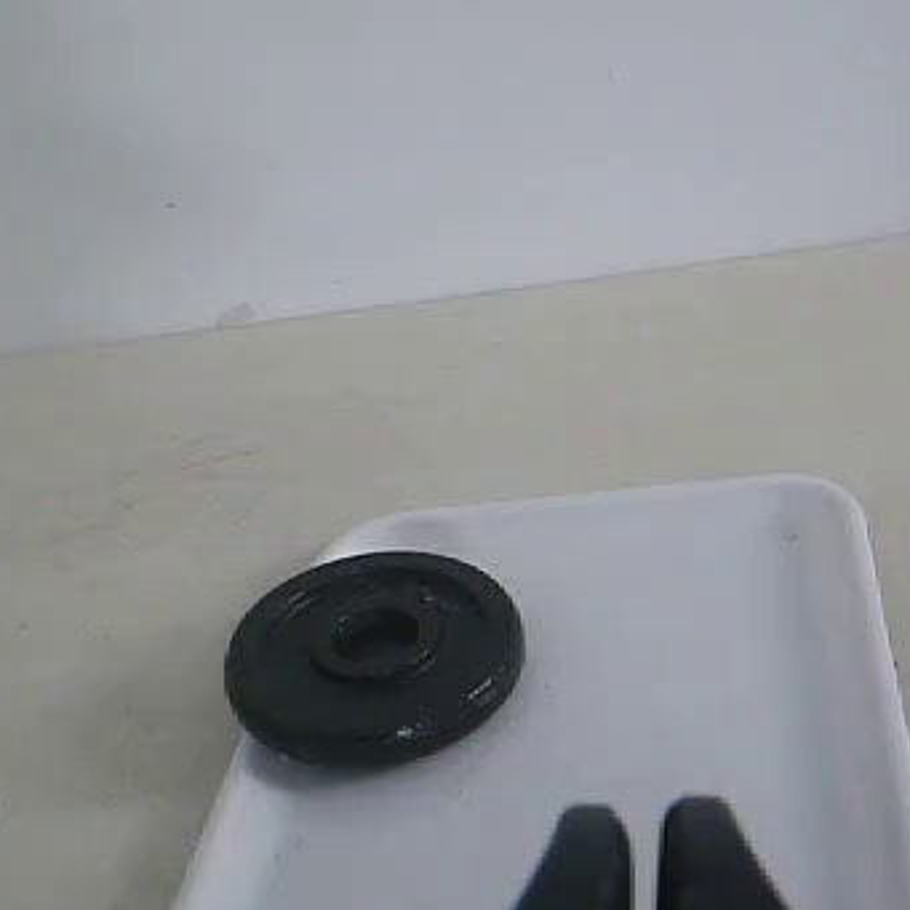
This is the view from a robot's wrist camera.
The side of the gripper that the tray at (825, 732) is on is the right.
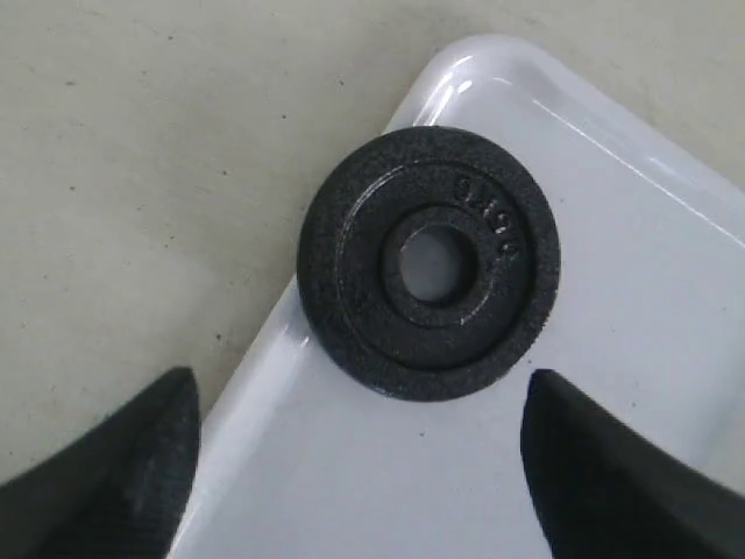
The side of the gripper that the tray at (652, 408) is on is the right.
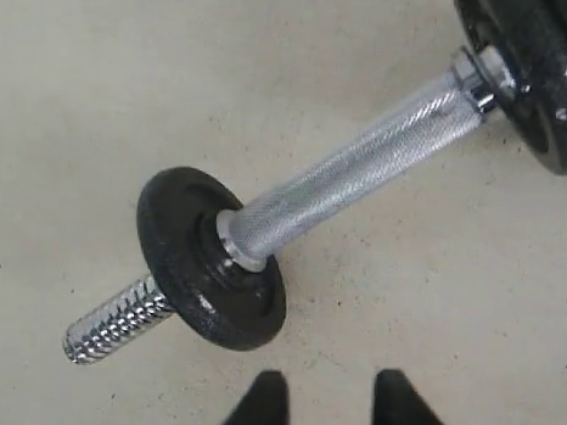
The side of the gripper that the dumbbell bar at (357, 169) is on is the right.
